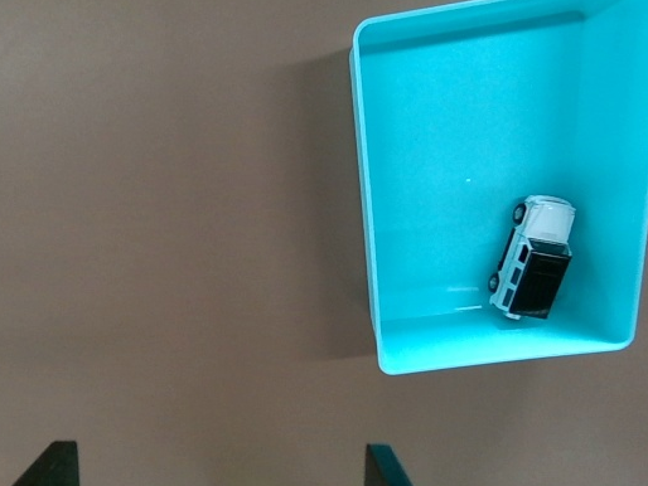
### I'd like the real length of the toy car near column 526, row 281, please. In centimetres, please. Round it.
13 centimetres

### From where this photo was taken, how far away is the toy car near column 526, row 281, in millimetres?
493 millimetres

